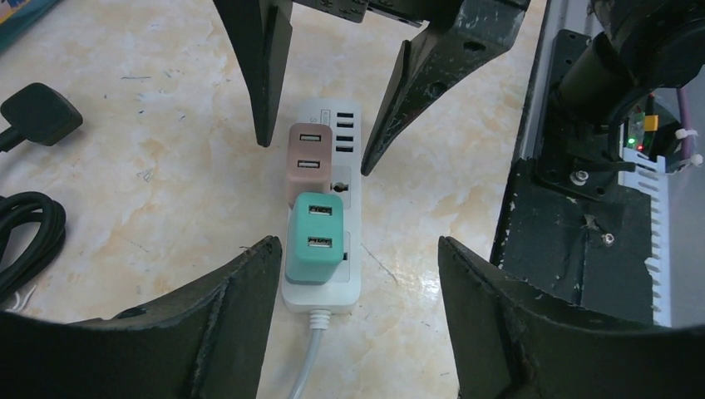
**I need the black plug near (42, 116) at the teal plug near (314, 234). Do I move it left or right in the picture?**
right

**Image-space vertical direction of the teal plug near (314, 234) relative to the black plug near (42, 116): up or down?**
down

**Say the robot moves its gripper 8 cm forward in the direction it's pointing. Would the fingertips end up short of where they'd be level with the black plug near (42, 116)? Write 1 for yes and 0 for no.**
1

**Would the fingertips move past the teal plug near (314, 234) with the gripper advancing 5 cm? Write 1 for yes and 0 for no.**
1

